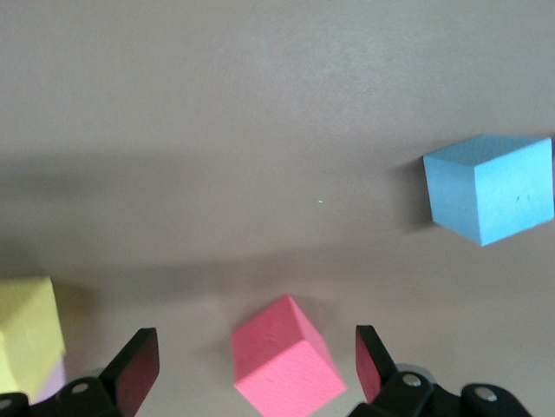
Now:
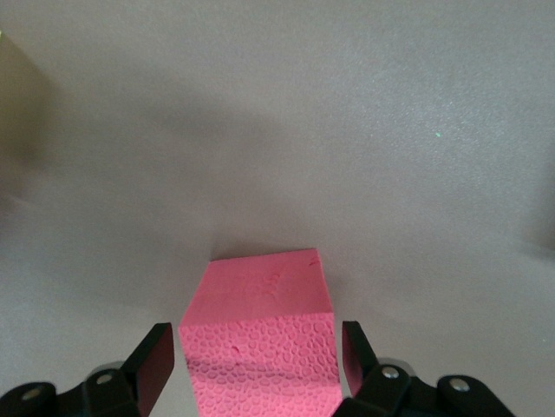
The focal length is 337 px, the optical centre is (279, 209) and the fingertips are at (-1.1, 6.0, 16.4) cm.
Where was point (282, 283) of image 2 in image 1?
[275, 330]
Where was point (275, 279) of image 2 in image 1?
[271, 328]
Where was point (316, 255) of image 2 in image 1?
[288, 300]
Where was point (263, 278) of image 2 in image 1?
[264, 331]
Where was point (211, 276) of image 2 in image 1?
[237, 343]
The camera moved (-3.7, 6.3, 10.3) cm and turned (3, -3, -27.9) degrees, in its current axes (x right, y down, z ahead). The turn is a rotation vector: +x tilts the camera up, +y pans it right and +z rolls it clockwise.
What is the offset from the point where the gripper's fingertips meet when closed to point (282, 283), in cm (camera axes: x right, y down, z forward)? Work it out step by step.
Same point in image 1: (275, 330)
Lens distortion: small
Corrected for the turn = (275, 330) rotated by (-3, 3, 27.9) degrees = (231, 337)
Disparity in y = 337 − 283 = 54 px
Pixels from centre = 337 − 209 = 128 px
Depth = (focal length × move down − pixels from centre × move ahead) ÷ disparity = (337 × 6.3 − 128 × 10.3) ÷ 54 = (2123.1 − 1318.4) ÷ 54 = 804.7 ÷ 54 = 14.9 cm
Right of the camera = (x − centre x) × depth ÷ focal length = (282 − 279) × 14.9 ÷ 337 = 0.1 cm
Down from the camera = (y − centre y) × depth ÷ focal length = (283 − 209) × 14.9 ÷ 337 = 3.3 cm
From the fingertips = (right, down, depth) − fingertips = (0.1, 3.3, 14.9) − (-1.1, 6.0, 16.4) = (1.2, -2.7, -1.5) cm
Between the fingers? no
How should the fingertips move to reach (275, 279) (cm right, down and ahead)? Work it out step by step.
Same point in image 1: (271, 328)
Lens distortion: small
Corrected for the turn = (271, 328) rotated by (-3, 3, 27.9) degrees = (228, 333)
Disparity in y = 333 − 279 = 54 px
Pixels from centre = 333 − 209 = 124 px
Depth = (focal length × move down − pixels from centre × move ahead) ÷ disparity = (337 × 6.3 − 124 × 10.3) ÷ 54 = (2123.1 − 1277.2) ÷ 54 = 845.9 ÷ 54 = 15.7 cm
Right of the camera = (x − centre x) × depth ÷ focal length = (275 − 279) × 15.7 ÷ 337 = -0.2 cm
Down from the camera = (y − centre y) × depth ÷ focal length = (279 − 209) × 15.7 ÷ 337 = 3.3 cm
From the fingertips = (right, down, depth) − fingertips = (-0.2, 3.3, 15.7) − (-1.1, 6.0, 16.4) = (0.9, -2.7, -0.7) cm
Between the fingers? no
